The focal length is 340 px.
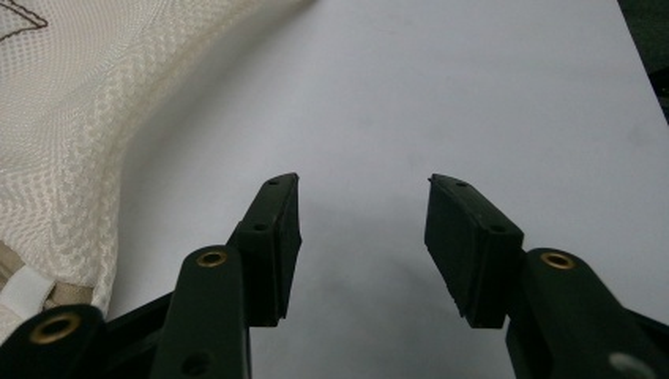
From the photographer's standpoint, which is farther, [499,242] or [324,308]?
[324,308]

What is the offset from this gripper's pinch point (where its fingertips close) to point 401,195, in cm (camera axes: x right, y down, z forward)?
(1.9, -0.6, 2.7)

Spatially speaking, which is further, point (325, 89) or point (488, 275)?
point (325, 89)

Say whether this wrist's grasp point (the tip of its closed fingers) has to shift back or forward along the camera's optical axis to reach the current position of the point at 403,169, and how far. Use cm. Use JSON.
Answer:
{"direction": "forward", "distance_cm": 3.4}

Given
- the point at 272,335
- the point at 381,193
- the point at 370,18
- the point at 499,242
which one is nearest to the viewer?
the point at 499,242

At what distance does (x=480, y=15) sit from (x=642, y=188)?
0.137m

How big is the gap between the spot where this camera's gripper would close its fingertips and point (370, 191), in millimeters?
30

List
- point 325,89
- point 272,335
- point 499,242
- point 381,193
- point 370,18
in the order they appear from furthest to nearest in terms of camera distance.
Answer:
1. point 370,18
2. point 325,89
3. point 381,193
4. point 272,335
5. point 499,242

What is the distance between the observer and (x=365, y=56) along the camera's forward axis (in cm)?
19.5

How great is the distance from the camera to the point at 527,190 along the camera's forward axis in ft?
0.445

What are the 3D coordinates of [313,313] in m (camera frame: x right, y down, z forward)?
(-0.007, 0.041, 0.114)

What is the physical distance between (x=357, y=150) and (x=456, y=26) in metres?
0.116

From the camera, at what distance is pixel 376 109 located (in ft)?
0.555

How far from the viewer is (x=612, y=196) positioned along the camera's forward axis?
0.430 ft

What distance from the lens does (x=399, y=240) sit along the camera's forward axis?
0.417ft

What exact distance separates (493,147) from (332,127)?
0.073 m

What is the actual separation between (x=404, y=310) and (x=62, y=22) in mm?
271

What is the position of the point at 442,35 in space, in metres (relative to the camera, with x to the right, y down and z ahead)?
(0.065, -0.091, 0.201)

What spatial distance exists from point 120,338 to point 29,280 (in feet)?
0.268

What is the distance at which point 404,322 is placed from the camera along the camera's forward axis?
110 mm

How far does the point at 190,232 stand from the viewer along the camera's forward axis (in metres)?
0.136

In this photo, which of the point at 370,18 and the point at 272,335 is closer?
the point at 272,335

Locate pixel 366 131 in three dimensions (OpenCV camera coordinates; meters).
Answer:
(0.016, -0.027, 0.161)

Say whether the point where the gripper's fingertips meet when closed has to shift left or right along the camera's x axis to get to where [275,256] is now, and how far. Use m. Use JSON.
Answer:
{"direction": "left", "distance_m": 0.021}

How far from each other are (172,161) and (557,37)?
21.7 centimetres

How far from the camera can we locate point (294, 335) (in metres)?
0.111

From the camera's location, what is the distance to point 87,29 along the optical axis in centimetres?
22.5
